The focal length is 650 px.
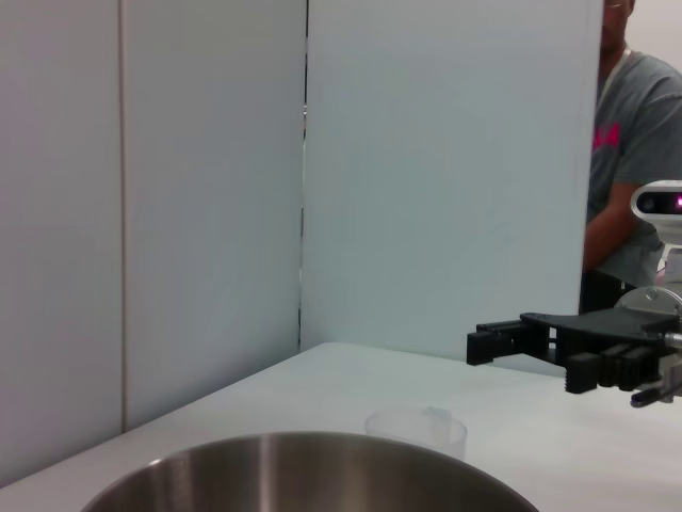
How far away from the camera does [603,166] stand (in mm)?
1227

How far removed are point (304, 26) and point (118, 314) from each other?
1.682 ft

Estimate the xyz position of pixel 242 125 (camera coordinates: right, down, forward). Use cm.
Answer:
(-11.0, -16.1, 78.4)

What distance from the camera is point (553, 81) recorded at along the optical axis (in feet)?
2.650

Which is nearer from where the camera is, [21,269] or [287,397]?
[21,269]

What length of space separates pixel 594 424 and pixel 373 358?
306 mm

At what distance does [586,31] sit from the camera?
2.585ft

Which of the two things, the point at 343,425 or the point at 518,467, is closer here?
the point at 518,467

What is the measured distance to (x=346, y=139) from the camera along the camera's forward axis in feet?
3.039

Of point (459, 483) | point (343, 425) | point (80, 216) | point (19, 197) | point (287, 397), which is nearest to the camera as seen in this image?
point (459, 483)

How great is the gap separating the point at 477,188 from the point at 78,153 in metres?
0.509

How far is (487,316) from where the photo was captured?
87.5cm

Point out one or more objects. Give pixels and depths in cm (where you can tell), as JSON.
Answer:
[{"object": "clear grain cup", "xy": [416, 432]}, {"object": "grey shirt", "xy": [634, 160], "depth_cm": 117.6}]

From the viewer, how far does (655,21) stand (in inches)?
79.10

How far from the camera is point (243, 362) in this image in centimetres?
83.6

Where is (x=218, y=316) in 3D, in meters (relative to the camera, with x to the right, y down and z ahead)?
(-0.136, 0.069, 0.772)

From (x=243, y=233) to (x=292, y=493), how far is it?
0.469 meters

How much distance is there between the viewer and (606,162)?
1.220m
